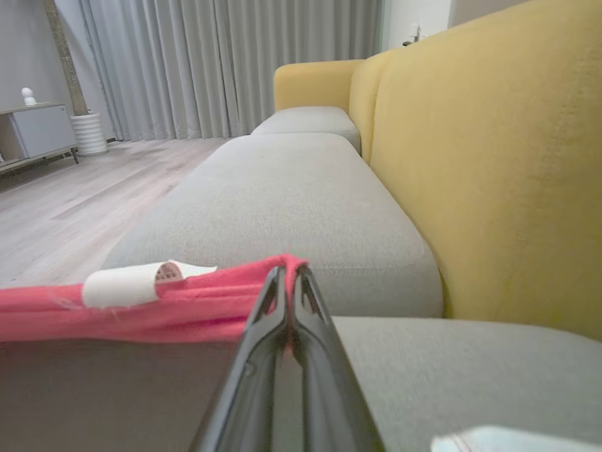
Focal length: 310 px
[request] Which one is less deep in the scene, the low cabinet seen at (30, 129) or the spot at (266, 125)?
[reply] the spot at (266, 125)
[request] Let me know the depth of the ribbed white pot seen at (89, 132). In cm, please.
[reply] 277.9 centimetres
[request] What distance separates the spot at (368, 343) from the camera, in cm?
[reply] 26.9 centimetres
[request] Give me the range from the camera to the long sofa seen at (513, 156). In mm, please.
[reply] 359 millimetres
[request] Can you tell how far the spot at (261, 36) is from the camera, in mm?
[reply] 3104 millimetres
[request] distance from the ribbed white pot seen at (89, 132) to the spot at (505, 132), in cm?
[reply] 332.8 centimetres
